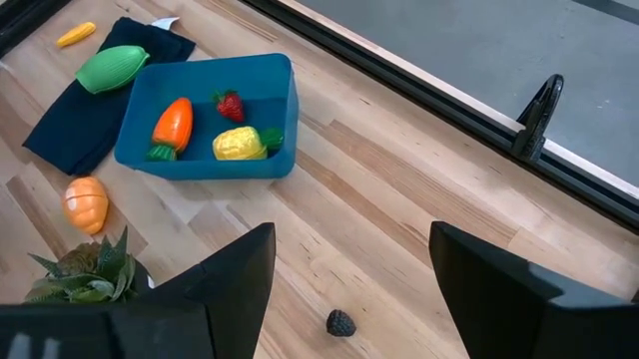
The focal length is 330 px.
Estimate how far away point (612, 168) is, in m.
1.13
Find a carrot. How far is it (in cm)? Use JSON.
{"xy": [172, 125], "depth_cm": 37.6}
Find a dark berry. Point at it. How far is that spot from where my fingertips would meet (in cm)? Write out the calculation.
Where the fingertips would meet: at (357, 235), depth ~ 10.9 cm
Dark berry: at (340, 322), depth ~ 29.0 cm
Ahead = object depth - fingertip depth = 29.0 - 10.9 = 18.1 cm
Right of the fingertips ~ 0.3 cm
Down from the fingertips ~ 10.9 cm
Straight-line distance = sqrt(ahead**2 + right**2 + down**2) = sqrt(18.1**2 + 0.3**2 + 10.9**2) = 21.1 cm
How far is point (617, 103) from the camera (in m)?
1.21
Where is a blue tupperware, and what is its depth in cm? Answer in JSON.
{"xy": [200, 165], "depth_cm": 32.6}
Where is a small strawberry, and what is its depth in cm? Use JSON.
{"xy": [228, 104], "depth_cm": 37.9}
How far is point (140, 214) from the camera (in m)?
0.38
